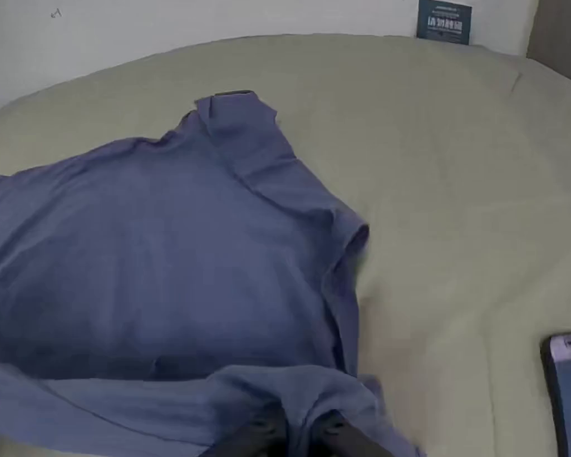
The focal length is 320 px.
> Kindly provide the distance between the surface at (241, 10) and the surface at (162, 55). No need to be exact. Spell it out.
Twenty-seven centimetres
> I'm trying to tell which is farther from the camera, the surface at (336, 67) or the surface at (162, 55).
The surface at (162, 55)
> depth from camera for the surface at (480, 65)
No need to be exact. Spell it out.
Fifty-eight centimetres
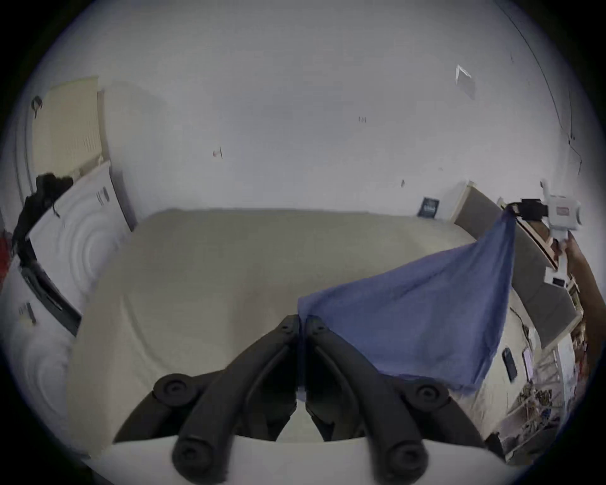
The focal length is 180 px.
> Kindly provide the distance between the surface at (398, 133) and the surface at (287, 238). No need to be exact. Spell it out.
Seventy-six centimetres
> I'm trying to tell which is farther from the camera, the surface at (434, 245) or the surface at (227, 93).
The surface at (434, 245)
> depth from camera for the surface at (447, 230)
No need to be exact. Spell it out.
Ninety-one centimetres
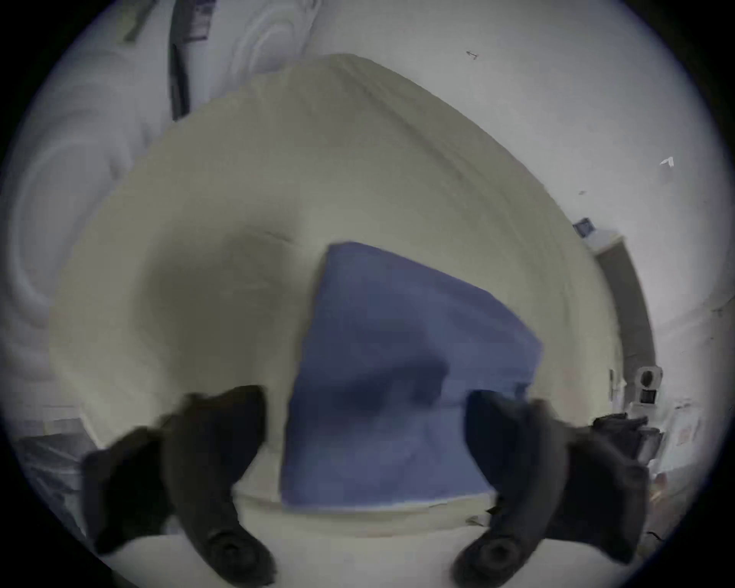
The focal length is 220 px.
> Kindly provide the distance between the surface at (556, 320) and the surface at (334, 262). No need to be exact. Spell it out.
Forty-three centimetres
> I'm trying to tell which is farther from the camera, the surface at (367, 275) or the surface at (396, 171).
The surface at (396, 171)
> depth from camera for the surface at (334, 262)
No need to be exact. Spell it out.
Seventeen centimetres
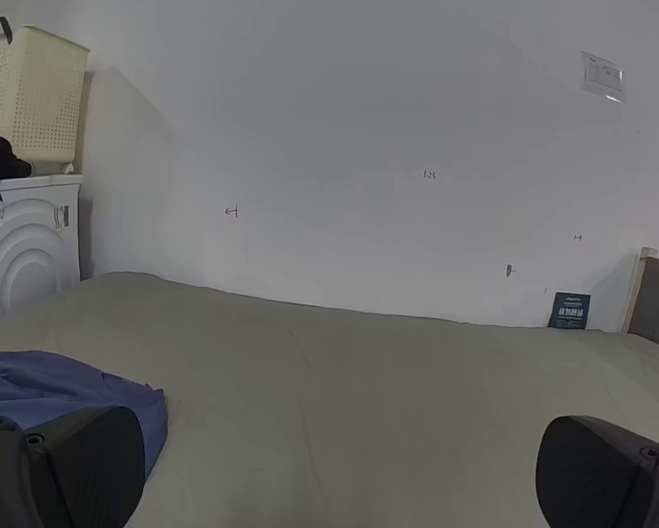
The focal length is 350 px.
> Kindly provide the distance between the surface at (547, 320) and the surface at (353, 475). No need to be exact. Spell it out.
One hundred six centimetres
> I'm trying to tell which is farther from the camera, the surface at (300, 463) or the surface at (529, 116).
The surface at (529, 116)
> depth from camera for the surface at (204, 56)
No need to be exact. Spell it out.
One hundred six centimetres
